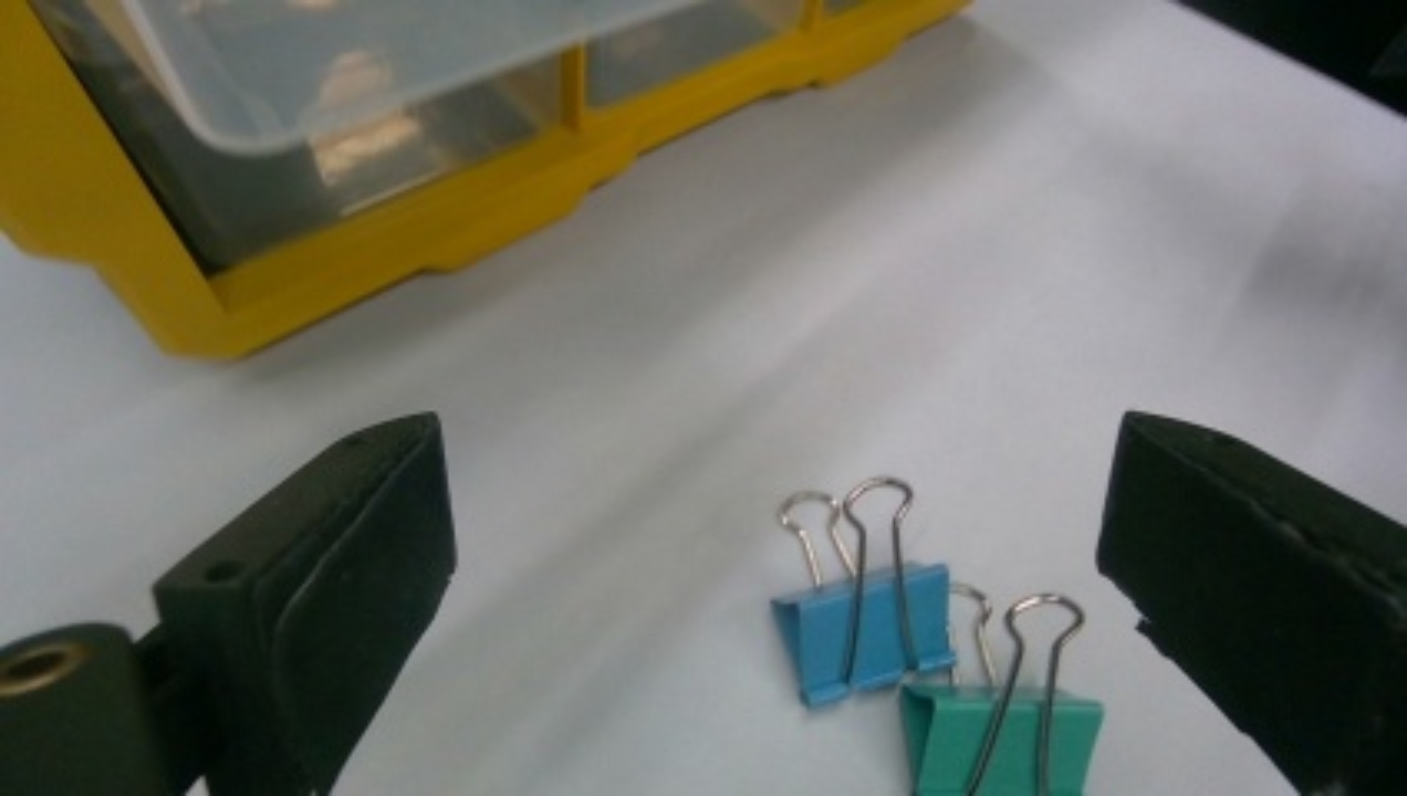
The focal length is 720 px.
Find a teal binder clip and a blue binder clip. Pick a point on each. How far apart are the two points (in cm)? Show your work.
Teal binder clip: at (1000, 741), depth ≈ 16.4 cm
Blue binder clip: at (857, 641), depth ≈ 17.4 cm
Difference across the image ≈ 3.6 cm
Depth difference = 17.4 - 16.4 = 1.0 cm
Total distance = √(difference across the image² + depth difference²) = √(3.6² + 1.0²) = 3.7 cm
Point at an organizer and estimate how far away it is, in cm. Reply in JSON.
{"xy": [247, 203], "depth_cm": 18.3}
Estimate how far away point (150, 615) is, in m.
0.165
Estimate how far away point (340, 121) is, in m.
0.093
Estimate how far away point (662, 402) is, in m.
0.218
